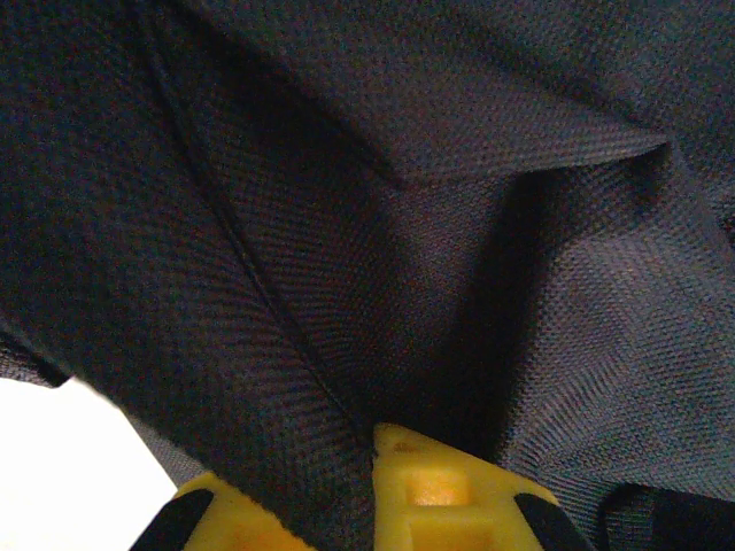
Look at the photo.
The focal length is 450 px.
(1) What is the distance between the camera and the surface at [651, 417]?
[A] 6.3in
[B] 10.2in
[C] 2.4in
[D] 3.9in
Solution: D
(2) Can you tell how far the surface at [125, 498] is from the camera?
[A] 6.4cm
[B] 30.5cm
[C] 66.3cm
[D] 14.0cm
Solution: D
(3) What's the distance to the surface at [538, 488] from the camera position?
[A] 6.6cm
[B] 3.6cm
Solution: A
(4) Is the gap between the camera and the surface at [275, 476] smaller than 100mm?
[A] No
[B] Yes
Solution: B
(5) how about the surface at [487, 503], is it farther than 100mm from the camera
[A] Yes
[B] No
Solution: B
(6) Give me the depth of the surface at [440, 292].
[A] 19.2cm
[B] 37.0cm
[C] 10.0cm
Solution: C
